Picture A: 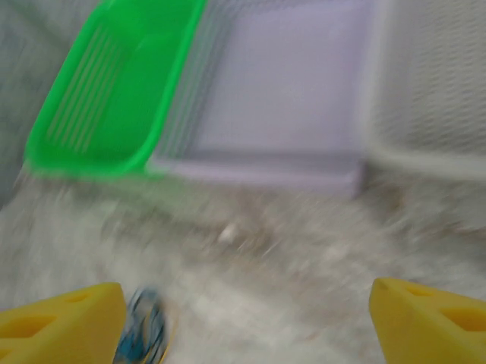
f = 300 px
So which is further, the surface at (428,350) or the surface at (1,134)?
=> the surface at (1,134)
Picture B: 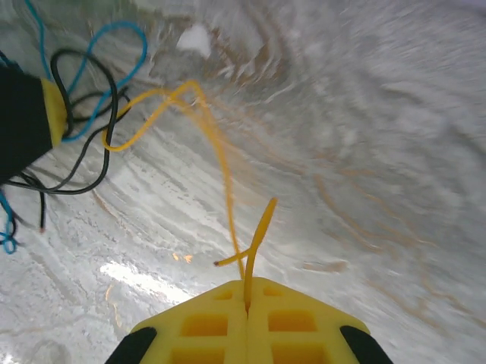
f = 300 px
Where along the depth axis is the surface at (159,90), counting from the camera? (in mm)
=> about 176 mm
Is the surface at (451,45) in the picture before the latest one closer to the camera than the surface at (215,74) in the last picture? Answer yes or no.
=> no
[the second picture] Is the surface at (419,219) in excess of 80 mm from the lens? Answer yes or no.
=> yes
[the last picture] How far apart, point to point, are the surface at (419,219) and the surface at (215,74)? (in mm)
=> about 137 mm
